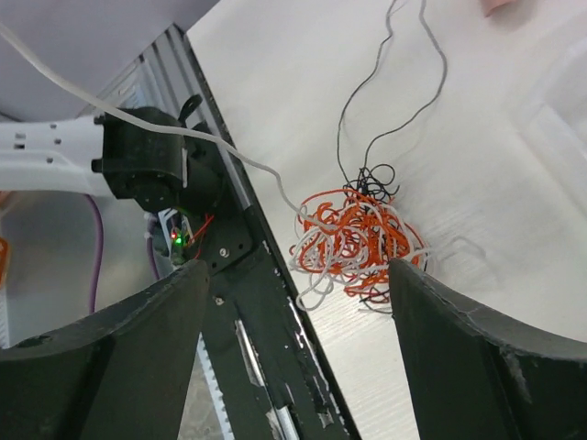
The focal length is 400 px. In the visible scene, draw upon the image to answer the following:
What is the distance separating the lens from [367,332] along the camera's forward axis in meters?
0.356

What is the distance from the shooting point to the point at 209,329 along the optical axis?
1.428 feet

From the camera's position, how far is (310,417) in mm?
360

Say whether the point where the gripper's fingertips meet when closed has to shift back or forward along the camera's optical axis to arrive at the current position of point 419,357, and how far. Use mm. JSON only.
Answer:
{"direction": "back", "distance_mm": 41}

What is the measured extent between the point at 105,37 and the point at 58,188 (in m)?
0.346

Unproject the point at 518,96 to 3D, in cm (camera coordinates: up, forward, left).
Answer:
(10.8, 34.3, -19.8)

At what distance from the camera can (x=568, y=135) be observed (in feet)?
0.910

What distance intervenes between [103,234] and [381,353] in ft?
1.402

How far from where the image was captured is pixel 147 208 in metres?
0.398

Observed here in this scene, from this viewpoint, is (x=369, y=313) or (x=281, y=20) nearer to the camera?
(x=369, y=313)

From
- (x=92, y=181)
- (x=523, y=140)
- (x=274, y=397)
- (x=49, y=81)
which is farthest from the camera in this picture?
(x=49, y=81)

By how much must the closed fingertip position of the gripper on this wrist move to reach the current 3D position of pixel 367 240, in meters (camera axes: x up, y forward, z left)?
(0.001, 0.170, -0.059)

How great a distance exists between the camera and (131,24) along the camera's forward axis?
0.601m

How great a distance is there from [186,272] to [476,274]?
0.274 metres

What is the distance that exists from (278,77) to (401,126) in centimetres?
17.7

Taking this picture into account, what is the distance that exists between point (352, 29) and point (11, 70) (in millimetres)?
504

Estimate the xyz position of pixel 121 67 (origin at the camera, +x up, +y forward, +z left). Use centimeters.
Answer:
(25.0, 65.1, 28.2)

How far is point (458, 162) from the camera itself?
13.95 inches

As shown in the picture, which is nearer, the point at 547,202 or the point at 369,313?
the point at 547,202

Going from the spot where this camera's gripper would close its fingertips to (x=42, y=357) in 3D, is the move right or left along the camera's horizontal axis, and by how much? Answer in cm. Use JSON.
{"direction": "left", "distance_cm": 3.8}

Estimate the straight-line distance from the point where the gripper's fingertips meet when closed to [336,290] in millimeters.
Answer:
240

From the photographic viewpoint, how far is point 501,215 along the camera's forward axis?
32.6 centimetres

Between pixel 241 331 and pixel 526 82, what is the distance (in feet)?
1.175

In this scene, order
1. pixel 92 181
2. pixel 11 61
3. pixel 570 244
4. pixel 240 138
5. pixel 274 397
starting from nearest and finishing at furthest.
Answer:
pixel 570 244, pixel 92 181, pixel 274 397, pixel 240 138, pixel 11 61

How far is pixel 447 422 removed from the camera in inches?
3.48

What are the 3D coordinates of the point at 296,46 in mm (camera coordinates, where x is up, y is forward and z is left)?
(212, 484, -4)

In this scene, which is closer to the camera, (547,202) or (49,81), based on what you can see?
(547,202)
